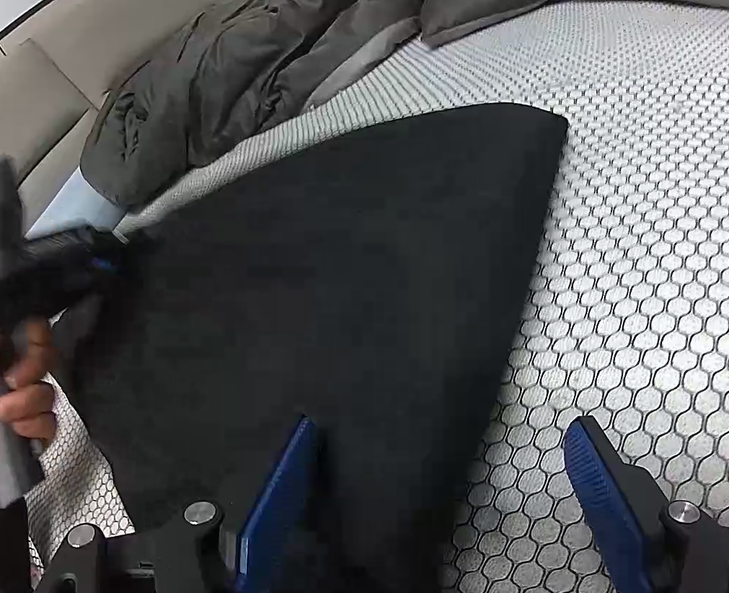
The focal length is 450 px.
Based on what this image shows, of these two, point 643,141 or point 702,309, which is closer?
point 702,309

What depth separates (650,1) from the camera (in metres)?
0.319

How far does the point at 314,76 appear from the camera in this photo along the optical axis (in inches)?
22.29

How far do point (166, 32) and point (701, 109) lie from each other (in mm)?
1697

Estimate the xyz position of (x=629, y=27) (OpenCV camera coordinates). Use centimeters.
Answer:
(23.3, -25.7, 30.0)

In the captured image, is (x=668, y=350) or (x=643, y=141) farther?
(x=643, y=141)

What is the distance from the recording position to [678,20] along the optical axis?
269mm

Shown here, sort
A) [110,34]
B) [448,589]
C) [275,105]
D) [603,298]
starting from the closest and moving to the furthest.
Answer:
[448,589] → [603,298] → [275,105] → [110,34]

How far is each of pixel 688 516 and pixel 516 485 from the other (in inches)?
3.03

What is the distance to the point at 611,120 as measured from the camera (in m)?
0.224

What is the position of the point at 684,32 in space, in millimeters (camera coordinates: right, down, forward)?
(259, -231, 251)

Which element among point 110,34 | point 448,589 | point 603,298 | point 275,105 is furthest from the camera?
point 110,34

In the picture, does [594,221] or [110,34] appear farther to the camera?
[110,34]

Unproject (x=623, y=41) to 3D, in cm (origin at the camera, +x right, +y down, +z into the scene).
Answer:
(21.2, -22.5, 28.6)

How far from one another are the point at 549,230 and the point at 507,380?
80 mm

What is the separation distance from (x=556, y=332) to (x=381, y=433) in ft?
0.259

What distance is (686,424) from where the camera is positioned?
0.110 m

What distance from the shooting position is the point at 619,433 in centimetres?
12.2

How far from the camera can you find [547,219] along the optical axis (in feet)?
0.658

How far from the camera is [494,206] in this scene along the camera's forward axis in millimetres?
180

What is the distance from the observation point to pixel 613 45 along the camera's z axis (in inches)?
11.31

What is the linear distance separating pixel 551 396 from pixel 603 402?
0.76 inches

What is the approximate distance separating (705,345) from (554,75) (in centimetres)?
26.5
